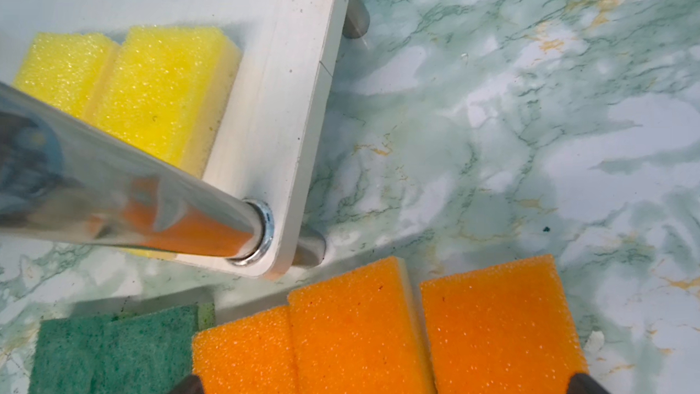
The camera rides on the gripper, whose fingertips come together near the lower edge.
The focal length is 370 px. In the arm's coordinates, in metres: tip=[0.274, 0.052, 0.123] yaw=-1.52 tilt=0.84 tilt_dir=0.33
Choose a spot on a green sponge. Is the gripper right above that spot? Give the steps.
Green sponge: at (110, 363)
Going straight down, the gripper lands at: (436, 356)
Gap right in the image ≈ -0.213 m
Gap up in the image ≈ -0.009 m
Image right, in the arm's axes = (cos(yaw), sin(yaw)) = (cos(-1.52), sin(-1.52)) = (0.051, -0.999)
Image up, in the arm's axes = (-sin(yaw), cos(yaw)) = (0.999, 0.051)
Move = gap right × image right + gap up × image up = -0.213 × (0.051, -0.999) + (-0.009) × (0.999, 0.051) = (-0.020, 0.212) m
Goal = tip + move = (0.274, 0.052) + (-0.020, 0.212) = (0.254, 0.264) m
Length of the move = √((-0.020)² + 0.212²) = 0.213 m
Lined up (within 0.02 m)? 0.213 ≥ 0.02, so no
